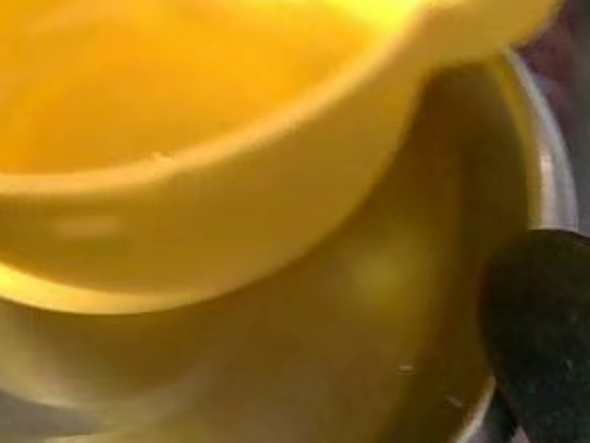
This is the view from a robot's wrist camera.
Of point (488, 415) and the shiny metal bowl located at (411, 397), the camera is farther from the shiny metal bowl located at (411, 397).
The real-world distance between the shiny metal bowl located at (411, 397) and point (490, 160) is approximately 43 millimeters.
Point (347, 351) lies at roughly 144 millimeters from the camera.
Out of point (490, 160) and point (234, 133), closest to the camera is point (234, 133).
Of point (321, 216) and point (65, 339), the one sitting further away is point (65, 339).
